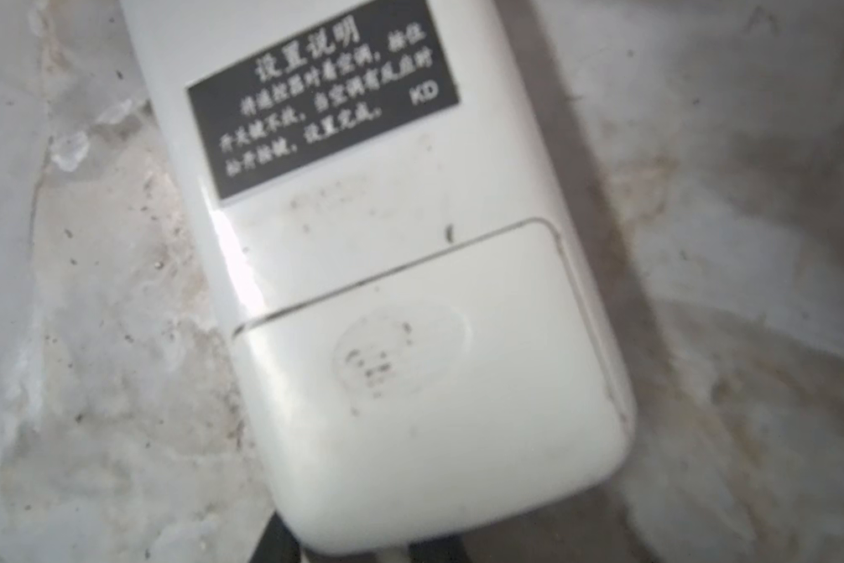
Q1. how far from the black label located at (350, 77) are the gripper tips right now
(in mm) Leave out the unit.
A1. 70

